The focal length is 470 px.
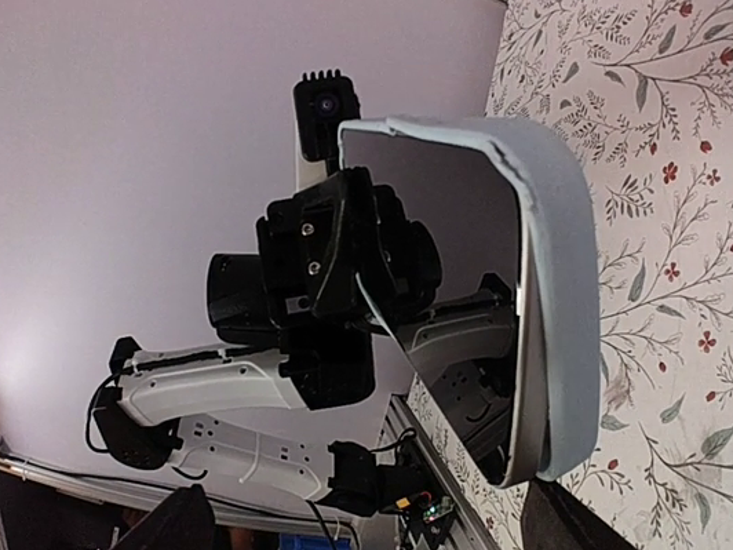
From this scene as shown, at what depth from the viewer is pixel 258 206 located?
697mm

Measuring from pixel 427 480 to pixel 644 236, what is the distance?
0.420 metres

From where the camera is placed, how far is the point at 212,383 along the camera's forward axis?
38.6 centimetres

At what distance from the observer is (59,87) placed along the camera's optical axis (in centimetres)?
59.0

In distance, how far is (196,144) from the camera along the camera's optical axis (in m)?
0.659

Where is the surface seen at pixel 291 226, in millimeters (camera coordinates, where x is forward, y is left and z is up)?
(245, 40, 25)

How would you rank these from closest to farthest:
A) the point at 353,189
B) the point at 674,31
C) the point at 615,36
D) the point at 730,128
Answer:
the point at 353,189, the point at 730,128, the point at 674,31, the point at 615,36

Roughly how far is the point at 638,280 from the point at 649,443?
125 millimetres

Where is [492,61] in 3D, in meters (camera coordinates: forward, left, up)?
(0.728, -0.216, 0.363)

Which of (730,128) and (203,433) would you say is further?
(203,433)

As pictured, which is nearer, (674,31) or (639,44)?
(674,31)

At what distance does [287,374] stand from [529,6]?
0.588 metres

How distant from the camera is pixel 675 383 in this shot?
270 millimetres

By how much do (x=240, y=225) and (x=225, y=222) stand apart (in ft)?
0.078

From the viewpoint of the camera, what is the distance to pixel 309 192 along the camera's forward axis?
0.746 ft

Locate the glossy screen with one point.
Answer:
[447, 275]

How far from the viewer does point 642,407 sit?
0.295 metres

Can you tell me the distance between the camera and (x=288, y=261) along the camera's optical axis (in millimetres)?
252
